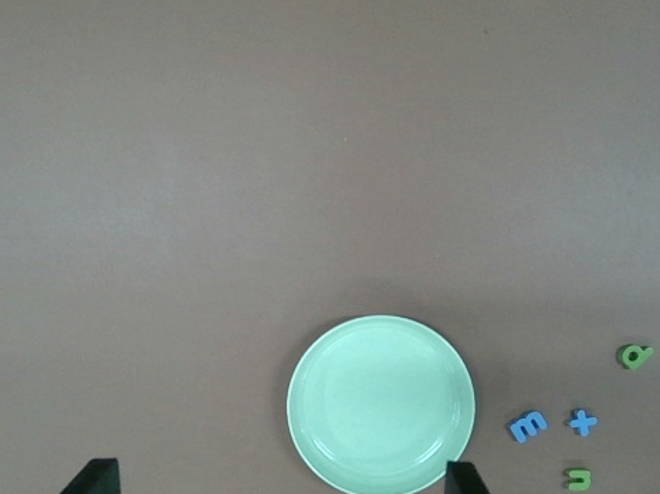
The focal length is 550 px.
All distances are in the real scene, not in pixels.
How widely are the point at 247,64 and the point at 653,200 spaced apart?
1.526 feet

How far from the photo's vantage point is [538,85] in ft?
1.993

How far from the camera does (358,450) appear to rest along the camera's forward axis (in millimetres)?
596

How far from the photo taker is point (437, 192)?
0.605 metres

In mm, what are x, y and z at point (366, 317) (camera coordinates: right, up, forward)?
(38, -74, 573)

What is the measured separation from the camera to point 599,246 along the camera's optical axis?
0.608 metres

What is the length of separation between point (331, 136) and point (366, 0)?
14.9 cm

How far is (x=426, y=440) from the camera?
597 millimetres

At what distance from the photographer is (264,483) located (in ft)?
1.967

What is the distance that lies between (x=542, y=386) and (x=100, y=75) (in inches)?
23.31

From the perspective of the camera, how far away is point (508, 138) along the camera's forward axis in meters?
0.607

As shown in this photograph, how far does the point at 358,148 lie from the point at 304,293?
16.7 centimetres

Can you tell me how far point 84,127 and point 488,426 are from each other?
553 millimetres

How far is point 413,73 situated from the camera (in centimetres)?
60.5

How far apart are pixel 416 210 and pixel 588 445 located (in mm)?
326

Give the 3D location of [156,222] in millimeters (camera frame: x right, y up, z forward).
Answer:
(-189, 27, 599)

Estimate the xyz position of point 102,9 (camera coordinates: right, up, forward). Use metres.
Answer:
(-0.244, 0.255, 0.599)

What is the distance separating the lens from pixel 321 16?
0.604 meters
